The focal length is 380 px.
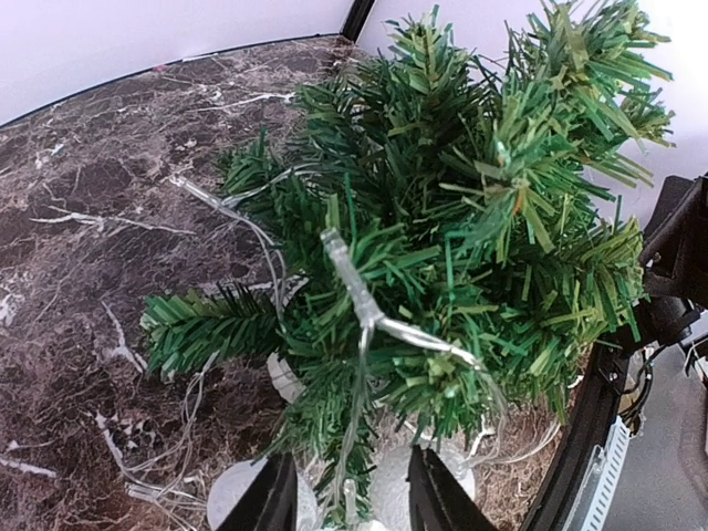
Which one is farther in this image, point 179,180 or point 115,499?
point 179,180

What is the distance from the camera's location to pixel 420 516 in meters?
0.062

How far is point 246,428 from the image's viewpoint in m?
0.262

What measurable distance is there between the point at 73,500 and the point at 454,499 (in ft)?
0.885

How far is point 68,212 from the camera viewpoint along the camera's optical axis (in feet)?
0.960

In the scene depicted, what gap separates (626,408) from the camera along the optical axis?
41.5 cm

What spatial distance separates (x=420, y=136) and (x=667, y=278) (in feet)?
0.523

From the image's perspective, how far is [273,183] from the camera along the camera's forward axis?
6.37 inches

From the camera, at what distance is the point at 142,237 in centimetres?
31.2

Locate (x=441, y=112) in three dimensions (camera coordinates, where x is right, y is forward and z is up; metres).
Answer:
(0.030, 0.109, 0.048)

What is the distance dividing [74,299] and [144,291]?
2.48 inches

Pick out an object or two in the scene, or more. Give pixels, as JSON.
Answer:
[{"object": "branches", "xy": [465, 221]}]

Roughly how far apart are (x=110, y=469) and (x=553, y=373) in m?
0.277

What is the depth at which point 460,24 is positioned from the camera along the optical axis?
59.6 cm

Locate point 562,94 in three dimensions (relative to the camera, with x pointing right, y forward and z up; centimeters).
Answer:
(5.1, 7.3, 4.0)

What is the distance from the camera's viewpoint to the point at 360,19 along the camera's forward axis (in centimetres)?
70.2

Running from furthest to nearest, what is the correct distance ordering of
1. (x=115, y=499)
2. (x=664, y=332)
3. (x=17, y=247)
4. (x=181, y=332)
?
1. (x=664, y=332)
2. (x=17, y=247)
3. (x=115, y=499)
4. (x=181, y=332)

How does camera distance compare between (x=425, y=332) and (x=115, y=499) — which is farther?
(x=115, y=499)
